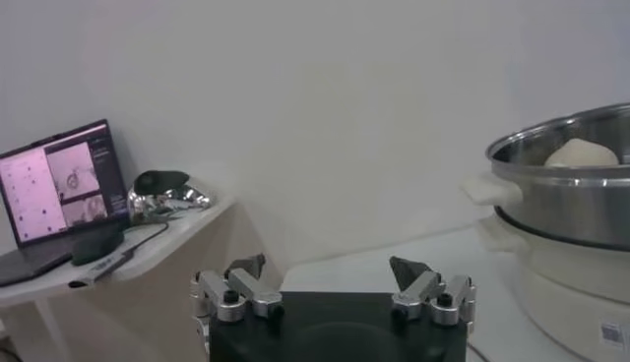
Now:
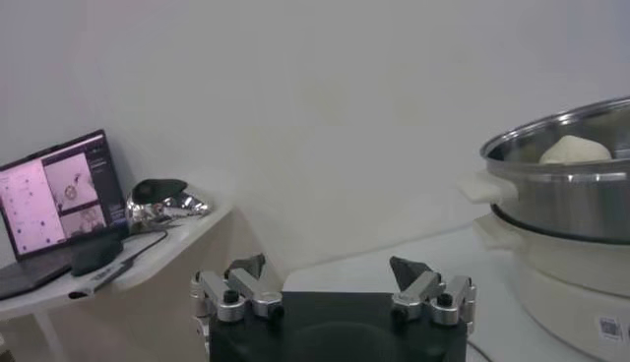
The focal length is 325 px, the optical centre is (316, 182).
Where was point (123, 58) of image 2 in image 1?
[128, 48]
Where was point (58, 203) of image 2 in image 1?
[60, 191]
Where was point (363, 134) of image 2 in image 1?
[367, 131]
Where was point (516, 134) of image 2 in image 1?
[522, 135]
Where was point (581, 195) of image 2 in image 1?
[587, 199]
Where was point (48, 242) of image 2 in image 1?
[49, 230]
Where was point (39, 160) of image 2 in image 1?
[42, 148]
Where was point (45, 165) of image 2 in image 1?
[48, 154]
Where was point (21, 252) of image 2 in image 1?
[22, 239]
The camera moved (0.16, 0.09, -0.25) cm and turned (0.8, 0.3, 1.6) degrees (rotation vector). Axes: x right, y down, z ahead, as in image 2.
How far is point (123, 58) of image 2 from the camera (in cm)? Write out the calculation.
In image 1: (128, 48)
Lens distortion: small
Without the rotation = (128, 48) rotated by (-0.8, -0.3, -1.6) degrees = (123, 58)
Shift in x = 123 - 123 = 0 px, too small to triangulate
Depth by eye ~ 74.3 cm
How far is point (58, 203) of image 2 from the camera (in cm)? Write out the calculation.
In image 1: (60, 191)
Lens distortion: small
Without the rotation = (60, 191) rotated by (-0.8, -0.3, -1.6) degrees = (57, 203)
Shift in x = 57 - 58 = -1 px, too small to triangulate
Depth by eye ~ 80.9 cm
